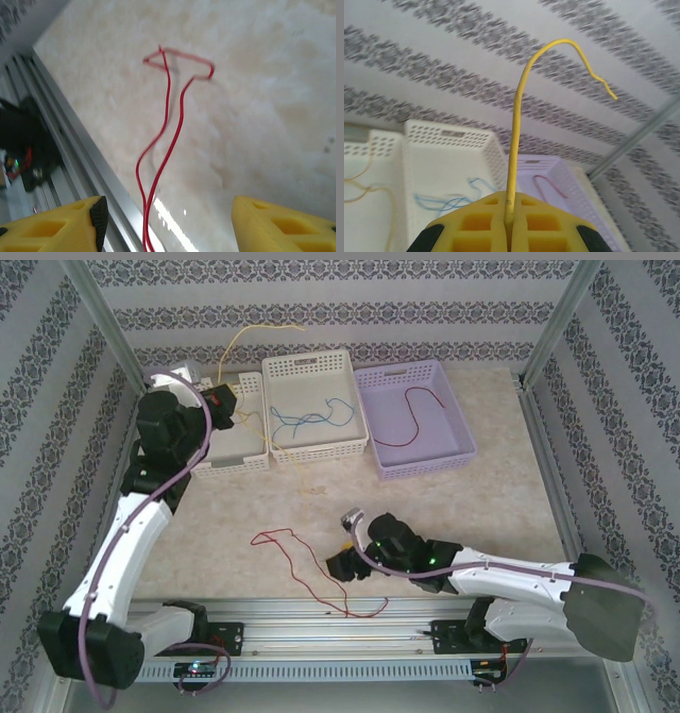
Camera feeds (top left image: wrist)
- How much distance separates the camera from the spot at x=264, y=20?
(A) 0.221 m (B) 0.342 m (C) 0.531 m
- A
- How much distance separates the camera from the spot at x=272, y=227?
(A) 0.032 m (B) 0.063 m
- B
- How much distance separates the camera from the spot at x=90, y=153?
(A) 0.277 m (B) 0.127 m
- A
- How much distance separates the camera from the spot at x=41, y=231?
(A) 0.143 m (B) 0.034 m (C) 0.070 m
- C
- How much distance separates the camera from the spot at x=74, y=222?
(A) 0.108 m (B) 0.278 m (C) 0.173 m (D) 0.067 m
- D
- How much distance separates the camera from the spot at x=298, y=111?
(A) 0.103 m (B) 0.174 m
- B
